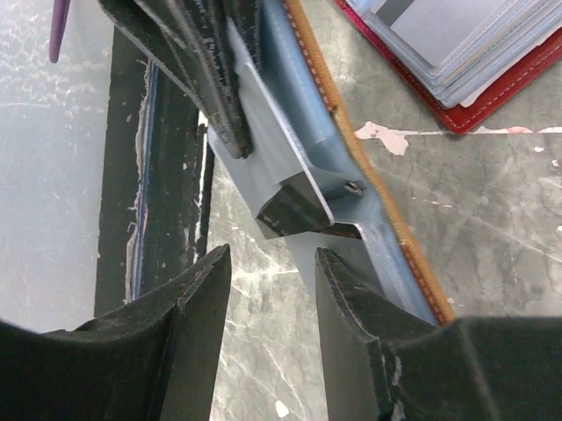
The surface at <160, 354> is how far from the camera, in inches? 2.7 inches
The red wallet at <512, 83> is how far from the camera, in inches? 6.6 inches
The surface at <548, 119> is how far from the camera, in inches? 6.6 inches
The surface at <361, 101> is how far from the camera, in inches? 8.4 inches
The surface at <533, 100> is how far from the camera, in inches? 6.7 inches
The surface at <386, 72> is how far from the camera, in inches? 8.1 inches
